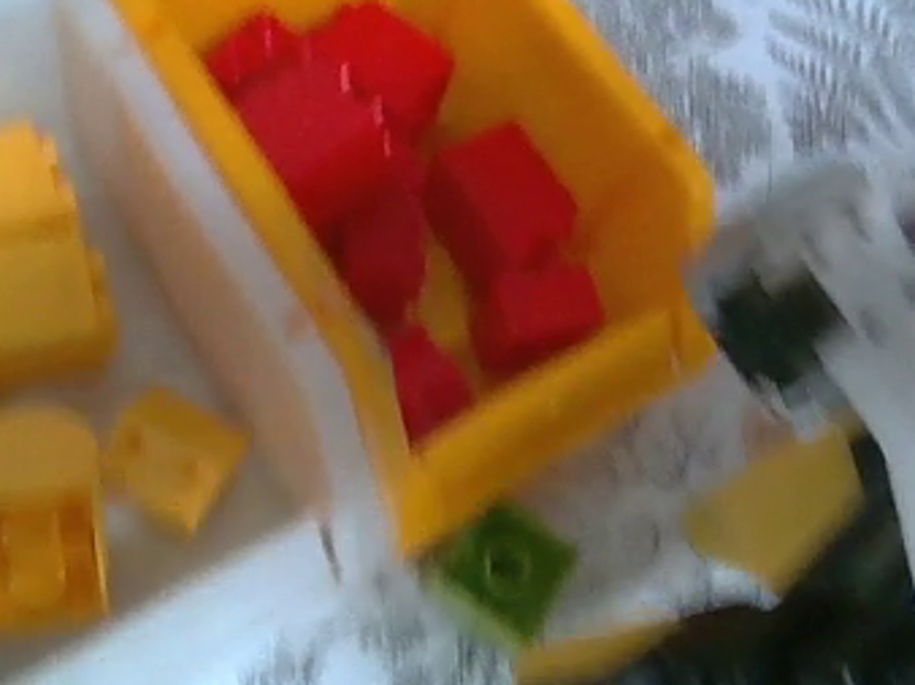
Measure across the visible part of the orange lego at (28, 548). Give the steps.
Actual span ≈ 5.6 cm
Endpoints: (18, 410), (34, 629)
Span in the image = √((34 - 18)² + (629 - 410)²) = 220 px
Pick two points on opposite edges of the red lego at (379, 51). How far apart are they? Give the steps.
Actual span ≈ 4.5 cm
Endpoints: (337, 12), (438, 106)
Span in the image = √((438 - 337)² + (106 - 12)²) = 138 px
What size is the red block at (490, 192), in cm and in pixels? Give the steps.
Actual span ≈ 4.5 cm
Endpoints: (458, 142), (535, 263)
Span in the image = √((535 - 458)² + (263 - 142)²) = 143 px
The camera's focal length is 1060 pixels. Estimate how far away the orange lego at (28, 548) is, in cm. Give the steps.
Distance from the camera = focal length × actual span / span in the image = 1060 × 5.6 / 220 = 27.0 cm
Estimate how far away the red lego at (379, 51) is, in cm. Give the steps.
Distance from the camera = focal length × actual span / span in the image = 1060 × 4.5 / 138 = 34.6 cm
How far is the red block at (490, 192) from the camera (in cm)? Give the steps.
Distance from the camera = focal length × actual span / span in the image = 1060 × 4.5 / 143 = 33.4 cm
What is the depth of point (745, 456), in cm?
34.9
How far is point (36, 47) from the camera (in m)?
0.287
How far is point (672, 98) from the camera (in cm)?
41.0
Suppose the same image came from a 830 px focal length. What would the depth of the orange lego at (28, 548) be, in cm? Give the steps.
Distance from the camera = focal length × actual span / span in the image = 830 × 5.6 / 220 = 21.1 cm
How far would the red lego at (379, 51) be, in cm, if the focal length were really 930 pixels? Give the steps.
Distance from the camera = focal length × actual span / span in the image = 930 × 4.5 / 138 = 30.3 cm
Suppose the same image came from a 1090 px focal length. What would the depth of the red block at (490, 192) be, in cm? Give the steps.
Distance from the camera = focal length × actual span / span in the image = 1090 × 4.5 / 143 = 34.3 cm
